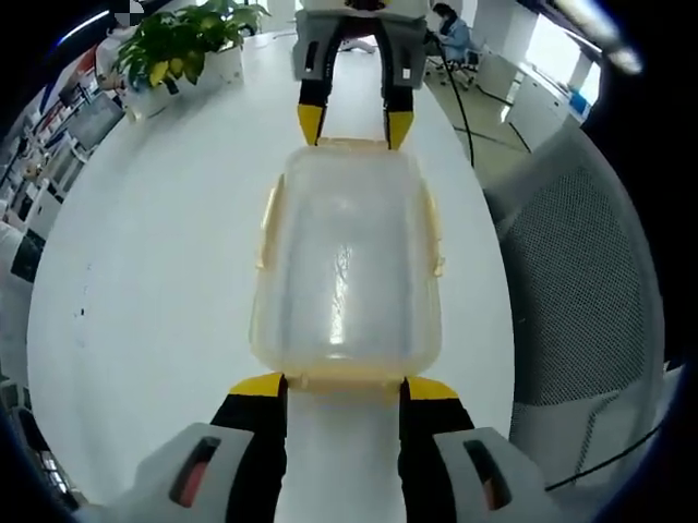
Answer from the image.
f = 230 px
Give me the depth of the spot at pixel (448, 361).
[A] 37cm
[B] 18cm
[B] 18cm
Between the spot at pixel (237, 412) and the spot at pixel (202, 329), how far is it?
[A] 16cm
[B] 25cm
[A] 16cm
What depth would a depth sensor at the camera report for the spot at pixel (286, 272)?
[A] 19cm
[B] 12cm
[A] 19cm
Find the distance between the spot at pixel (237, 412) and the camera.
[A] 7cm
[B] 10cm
[A] 7cm
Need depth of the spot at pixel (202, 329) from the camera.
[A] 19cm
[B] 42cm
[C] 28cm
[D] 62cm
[A] 19cm
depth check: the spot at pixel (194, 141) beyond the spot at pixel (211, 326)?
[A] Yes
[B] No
[A] Yes
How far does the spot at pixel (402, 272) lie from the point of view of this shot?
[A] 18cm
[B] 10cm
[A] 18cm
